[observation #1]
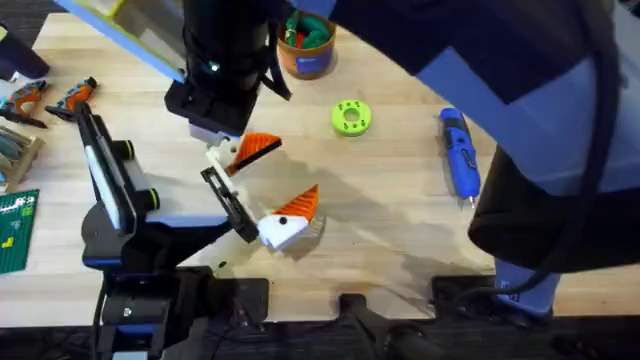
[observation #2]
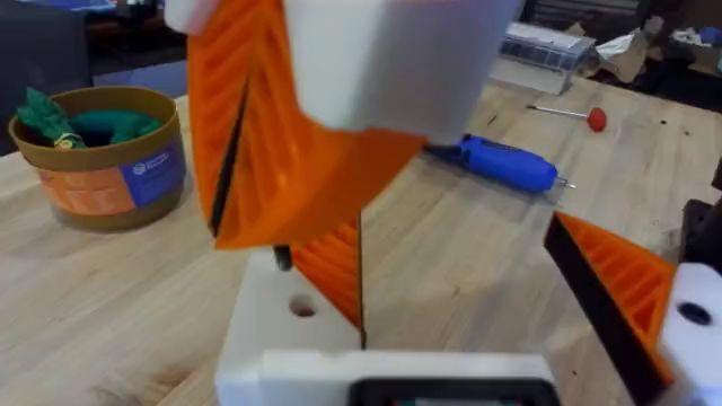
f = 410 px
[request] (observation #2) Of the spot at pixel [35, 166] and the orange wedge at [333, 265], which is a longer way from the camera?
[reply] Of the spot at pixel [35, 166] and the orange wedge at [333, 265], the more remote from the camera is the spot at pixel [35, 166].
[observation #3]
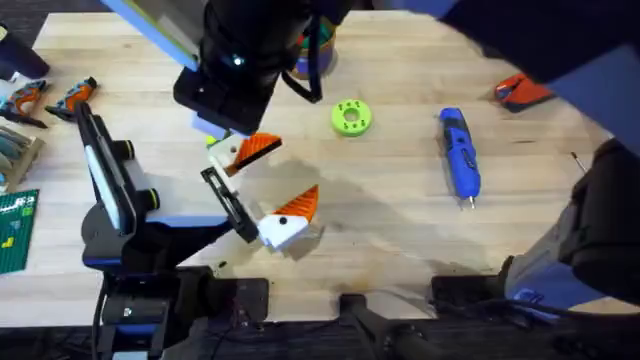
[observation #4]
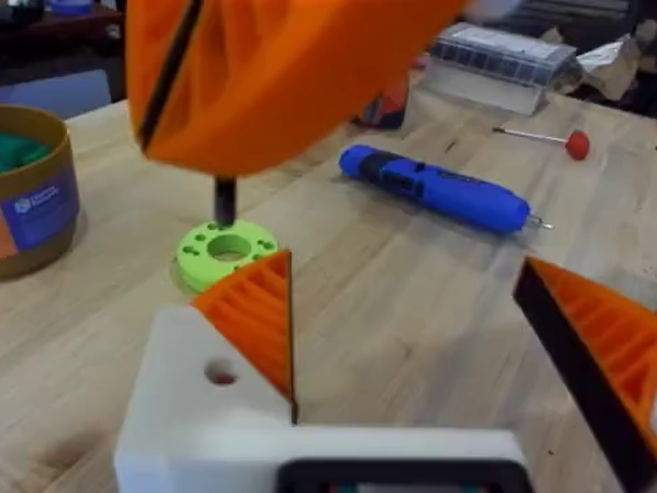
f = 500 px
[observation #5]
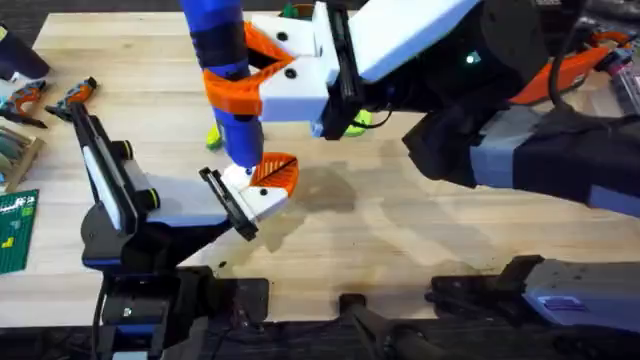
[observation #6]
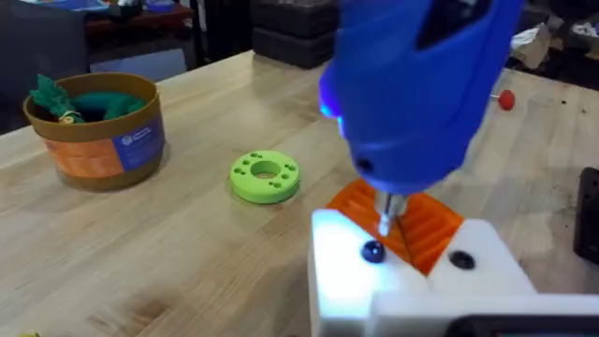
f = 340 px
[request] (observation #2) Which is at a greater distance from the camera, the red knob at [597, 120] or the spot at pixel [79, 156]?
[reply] As for the red knob at [597, 120] and the spot at pixel [79, 156], the farther away is the red knob at [597, 120].
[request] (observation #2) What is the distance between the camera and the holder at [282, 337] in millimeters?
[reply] The depth of the holder at [282, 337] is 100 mm.
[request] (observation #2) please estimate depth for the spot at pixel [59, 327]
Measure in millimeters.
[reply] The spot at pixel [59, 327] is at a depth of 318 mm.
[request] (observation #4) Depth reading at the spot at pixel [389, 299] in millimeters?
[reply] Looking through the camera, the spot at pixel [389, 299] is about 426 mm away.
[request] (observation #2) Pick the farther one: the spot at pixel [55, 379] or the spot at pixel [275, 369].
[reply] For the spot at pixel [55, 379] versus the spot at pixel [275, 369], the deeper object is the spot at pixel [55, 379].
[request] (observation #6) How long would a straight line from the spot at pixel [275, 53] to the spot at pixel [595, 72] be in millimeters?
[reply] From the spot at pixel [275, 53] to the spot at pixel [595, 72] it is 999 mm.
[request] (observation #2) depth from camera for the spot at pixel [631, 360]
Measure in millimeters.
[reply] The z-distance from the camera to the spot at pixel [631, 360] is 133 mm.
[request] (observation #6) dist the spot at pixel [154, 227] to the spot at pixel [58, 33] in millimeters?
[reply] The spot at pixel [58, 33] lies at a distance from the spot at pixel [154, 227] of about 970 mm.
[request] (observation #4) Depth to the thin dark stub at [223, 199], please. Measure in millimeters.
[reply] The z-distance from the camera to the thin dark stub at [223, 199] is 105 mm.
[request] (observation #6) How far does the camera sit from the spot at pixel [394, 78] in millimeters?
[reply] The distance between the lens and the spot at pixel [394, 78] is 104 mm.
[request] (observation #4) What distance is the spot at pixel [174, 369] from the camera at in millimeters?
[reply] Measured from the camera, the spot at pixel [174, 369] is 128 mm away.
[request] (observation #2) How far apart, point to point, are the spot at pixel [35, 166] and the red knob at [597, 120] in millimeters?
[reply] The direct distance between the spot at pixel [35, 166] and the red knob at [597, 120] works out to 734 mm.
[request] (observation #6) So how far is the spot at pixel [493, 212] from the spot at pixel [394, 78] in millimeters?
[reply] A straight line from the spot at pixel [493, 212] to the spot at pixel [394, 78] would be 390 mm long.
